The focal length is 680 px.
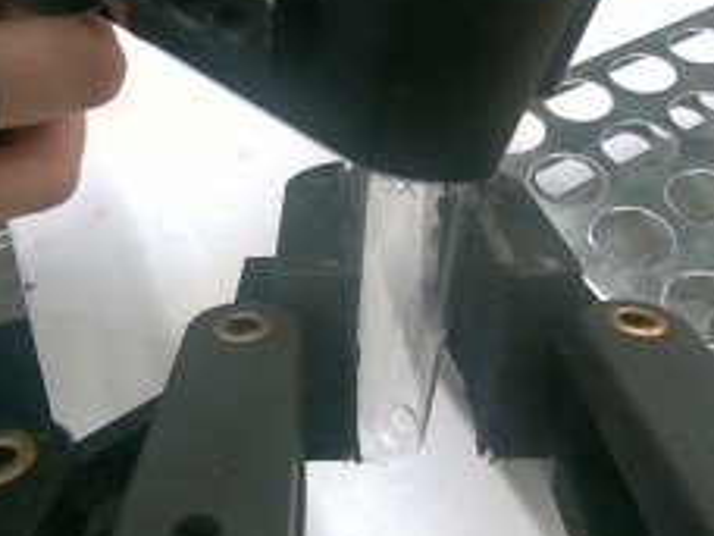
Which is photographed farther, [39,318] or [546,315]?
[39,318]

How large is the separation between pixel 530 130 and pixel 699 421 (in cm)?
13.9

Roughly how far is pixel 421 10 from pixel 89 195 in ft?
0.889

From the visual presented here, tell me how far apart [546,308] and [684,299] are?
0.087 metres

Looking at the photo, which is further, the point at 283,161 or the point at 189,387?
the point at 283,161

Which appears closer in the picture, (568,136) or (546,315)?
(546,315)

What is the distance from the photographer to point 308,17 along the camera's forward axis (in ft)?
0.193

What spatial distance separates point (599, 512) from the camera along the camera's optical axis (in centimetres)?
7.3

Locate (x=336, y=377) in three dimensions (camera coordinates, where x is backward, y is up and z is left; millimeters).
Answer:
(-83, -13, 2)

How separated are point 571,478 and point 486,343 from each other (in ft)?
0.058

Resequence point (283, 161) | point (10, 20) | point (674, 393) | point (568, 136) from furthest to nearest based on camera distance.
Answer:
point (283, 161), point (568, 136), point (10, 20), point (674, 393)

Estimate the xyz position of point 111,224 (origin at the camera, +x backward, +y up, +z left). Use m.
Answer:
(-0.284, 0.019, 0.103)

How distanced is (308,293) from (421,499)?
14.1 cm

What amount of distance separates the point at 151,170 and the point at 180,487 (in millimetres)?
267

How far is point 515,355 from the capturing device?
0.081m

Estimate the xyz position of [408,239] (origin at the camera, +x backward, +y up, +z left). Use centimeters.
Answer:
(-8.0, 0.3, -0.6)

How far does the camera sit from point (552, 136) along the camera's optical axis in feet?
0.605

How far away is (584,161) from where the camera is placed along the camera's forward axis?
0.178 meters

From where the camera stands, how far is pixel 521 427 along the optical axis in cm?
8.5

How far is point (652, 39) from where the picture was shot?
0.675 feet

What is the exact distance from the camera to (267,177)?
0.959ft

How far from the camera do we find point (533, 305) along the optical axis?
78 millimetres

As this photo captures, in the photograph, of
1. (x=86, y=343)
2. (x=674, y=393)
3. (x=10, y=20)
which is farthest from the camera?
(x=86, y=343)
